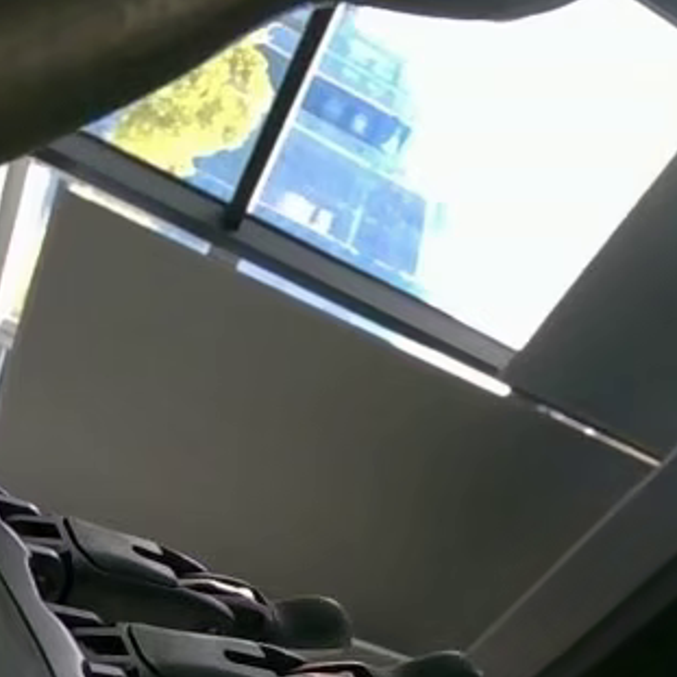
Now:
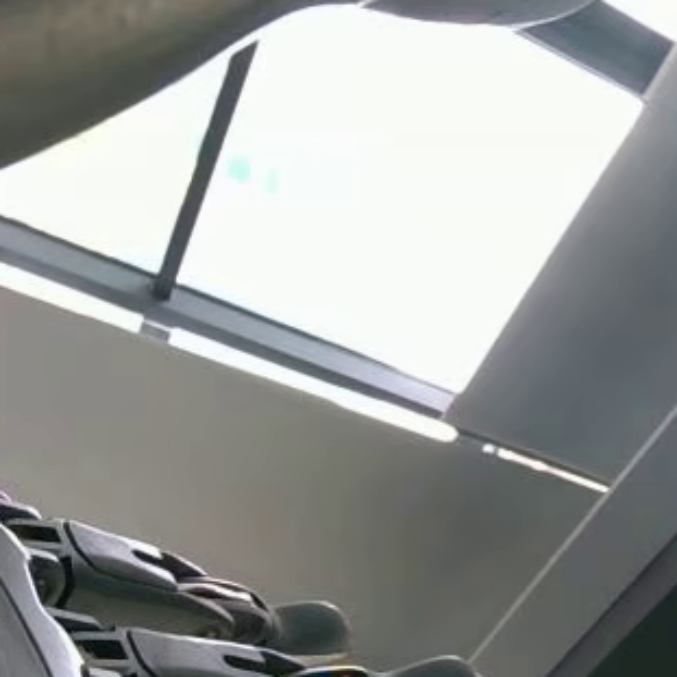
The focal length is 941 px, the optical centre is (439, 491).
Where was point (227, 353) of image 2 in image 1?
[290, 290]
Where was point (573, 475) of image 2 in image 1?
[623, 445]
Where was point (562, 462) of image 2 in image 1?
[614, 430]
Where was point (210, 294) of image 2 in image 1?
[279, 227]
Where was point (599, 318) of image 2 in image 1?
[670, 290]
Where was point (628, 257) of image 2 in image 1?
out of view
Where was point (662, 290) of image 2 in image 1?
out of view
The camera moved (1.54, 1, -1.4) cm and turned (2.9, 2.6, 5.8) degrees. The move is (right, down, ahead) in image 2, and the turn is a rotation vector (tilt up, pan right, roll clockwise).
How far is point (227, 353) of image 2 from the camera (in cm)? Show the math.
Match in image 1: (290, 290)
Lens distortion: small
With the camera's turn undone = (290, 290) rotated by (-2.9, -2.6, -5.8) degrees = (230, 356)
Disparity in x = 230 - 227 = 3 px, too small to triangulate
Depth by eye ≈ 324.6 cm
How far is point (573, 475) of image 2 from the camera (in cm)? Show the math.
Match in image 1: (623, 445)
Lens distortion: small
With the camera's turn undone = (623, 445) rotated by (-2.9, -2.6, -5.8) degrees = (576, 477)
Disparity in x = 576 - 573 = 3 px, too small to triangulate
Depth by eye ≈ 364.8 cm
